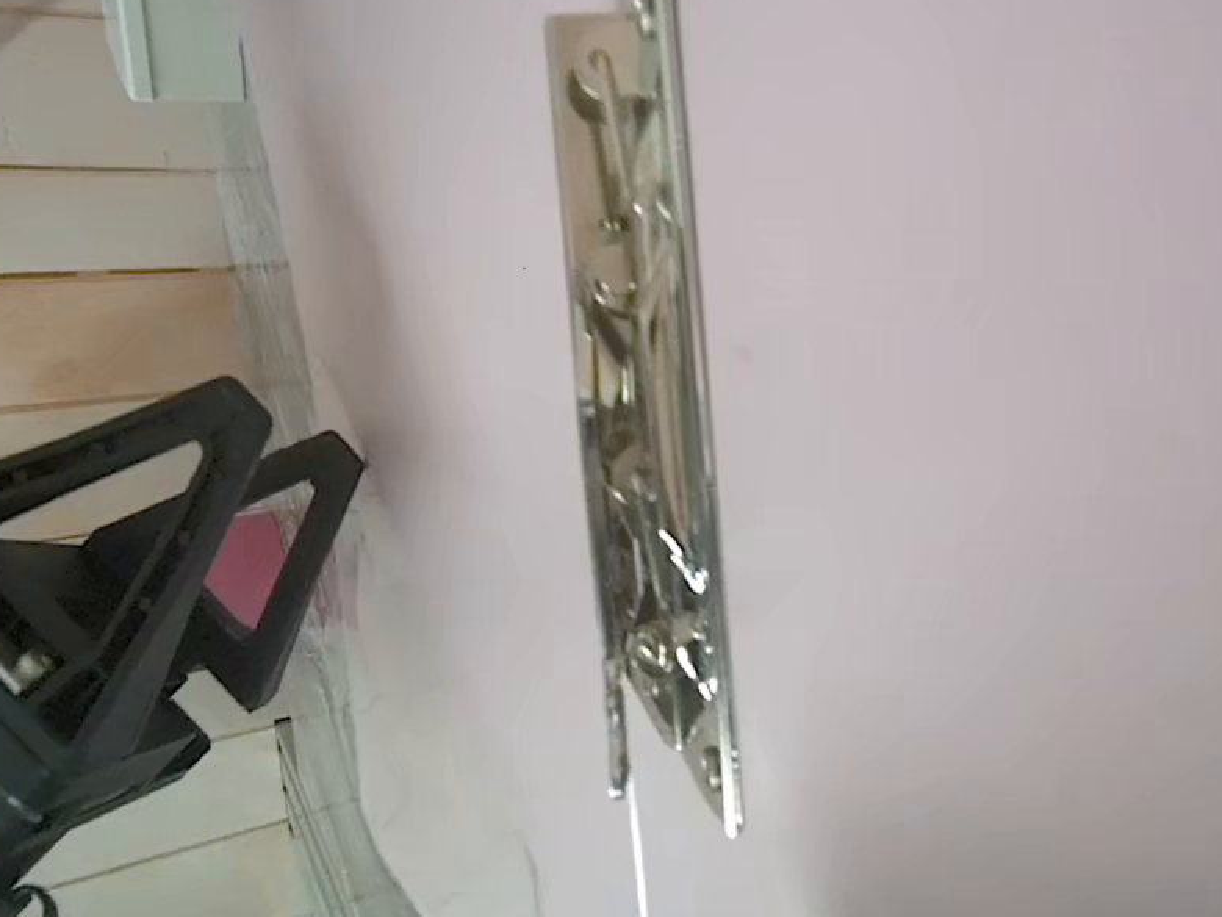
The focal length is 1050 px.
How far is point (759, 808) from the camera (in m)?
0.127
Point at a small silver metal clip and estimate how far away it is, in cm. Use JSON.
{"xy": [611, 53], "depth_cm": 11.2}
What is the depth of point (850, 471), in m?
0.089
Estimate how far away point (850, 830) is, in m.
0.107
